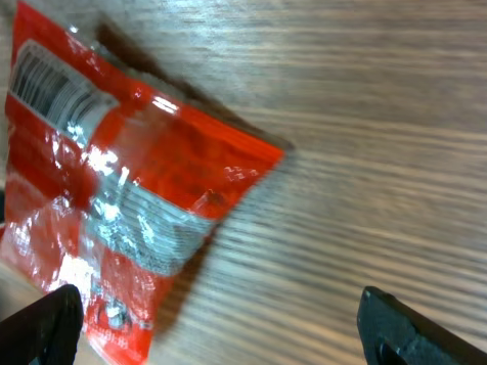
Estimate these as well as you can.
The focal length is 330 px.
With sorted(objs, key=lambda o: o.x), would the packet seen at column 133, row 171 appear before or after a detection at the image's centre column? -> before
Would tapping the packet seen at column 133, row 171 from the left move it closer to the middle of the image? -> yes
